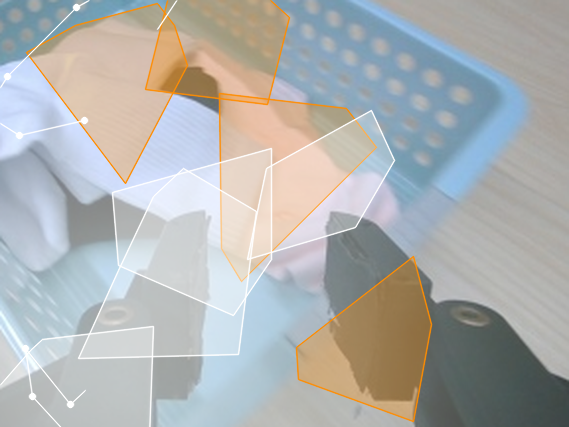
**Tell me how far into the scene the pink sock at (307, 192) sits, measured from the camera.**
24.3 cm.

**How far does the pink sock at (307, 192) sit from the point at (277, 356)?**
12.6 cm.

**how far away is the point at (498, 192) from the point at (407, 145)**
6.4 cm.

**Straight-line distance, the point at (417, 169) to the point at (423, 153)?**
1.2 cm.

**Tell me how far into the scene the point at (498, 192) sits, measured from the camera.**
26.5 cm.

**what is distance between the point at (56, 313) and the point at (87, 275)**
3.4 cm.

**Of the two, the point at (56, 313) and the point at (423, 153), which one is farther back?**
The point at (423, 153).

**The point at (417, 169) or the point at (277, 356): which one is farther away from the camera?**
The point at (417, 169).

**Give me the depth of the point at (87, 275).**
22.1 cm.

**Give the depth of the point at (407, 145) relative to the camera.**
24.6 cm.

